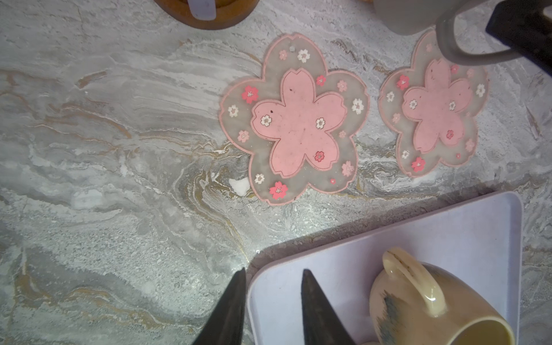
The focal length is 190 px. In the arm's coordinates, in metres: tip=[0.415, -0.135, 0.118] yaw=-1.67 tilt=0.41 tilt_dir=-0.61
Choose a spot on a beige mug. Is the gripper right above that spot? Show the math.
Beige mug: at (426, 309)
Spot straight below the gripper: (249, 210)
Gap right in the image ≈ 0.142 m
Gap up in the image ≈ -0.068 m
Image right, in the arm's axes = (cos(yaw), sin(yaw)) = (cos(-1.67), sin(-1.67)) = (-0.099, -0.995)
Image up, in the arm's axes = (-sin(yaw), cos(yaw)) = (0.995, -0.099)
Move = gap right * image right + gap up * image up = 0.142 * (-0.099, -0.995) + (-0.068) * (0.995, -0.099) = (-0.082, -0.135) m
Target = tip + move = (0.415, -0.135) + (-0.082, -0.135) = (0.333, -0.270) m
Length of the move = sqrt((-0.082)^2 + (-0.135)^2) = 0.158 m
Lined up (within 0.02 m)? 0.158 >= 0.02, so no
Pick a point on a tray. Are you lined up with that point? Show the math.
Tray: at (466, 237)
Spot straight below the gripper: (249, 210)
Gap right in the image ≈ 0.294 m
Gap up in the image ≈ -0.055 m
Image right, in the arm's axes = (cos(yaw), sin(yaw)) = (cos(-1.67), sin(-1.67)) = (-0.099, -0.995)
Image up, in the arm's axes = (-sin(yaw), cos(yaw)) = (0.995, -0.099)
Move = gap right * image right + gap up * image up = 0.294 * (-0.099, -0.995) + (-0.055) * (0.995, -0.099) = (-0.084, -0.287) m
Target = tip + move = (0.415, -0.135) + (-0.084, -0.287) = (0.331, -0.422) m
Length of the move = sqrt((-0.084)^2 + (-0.287)^2) = 0.299 m
Lined up (within 0.02 m)? 0.299 >= 0.02, so no
